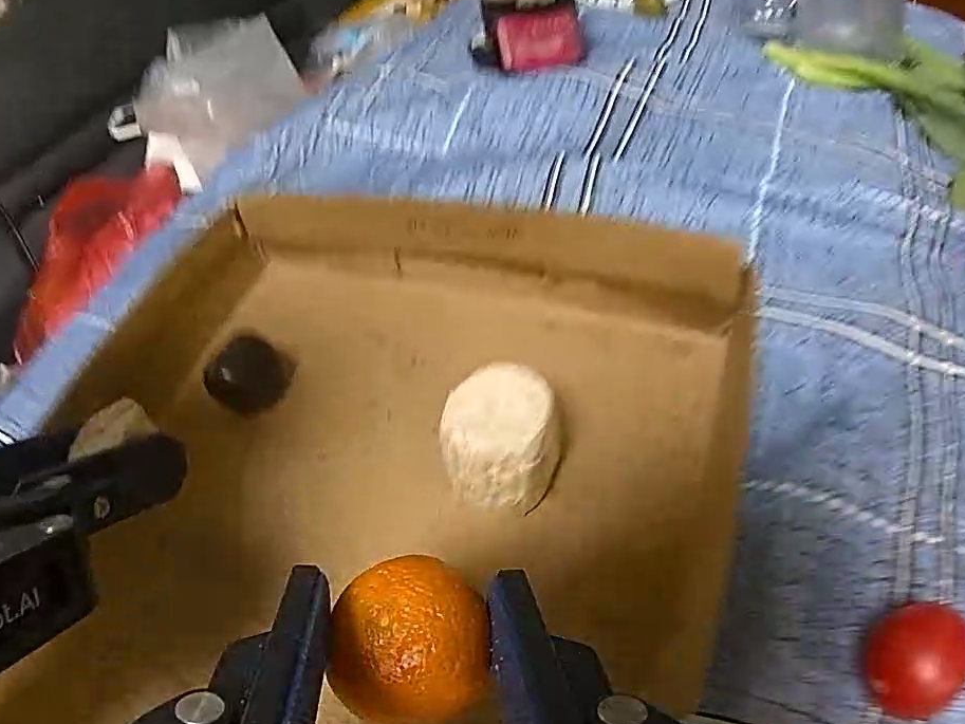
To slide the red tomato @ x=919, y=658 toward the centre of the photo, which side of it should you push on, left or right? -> right
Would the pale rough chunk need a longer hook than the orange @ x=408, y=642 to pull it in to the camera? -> yes
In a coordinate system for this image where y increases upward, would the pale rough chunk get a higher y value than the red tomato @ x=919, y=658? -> yes
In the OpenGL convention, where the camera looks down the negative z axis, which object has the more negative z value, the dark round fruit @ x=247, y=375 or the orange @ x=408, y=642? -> the dark round fruit
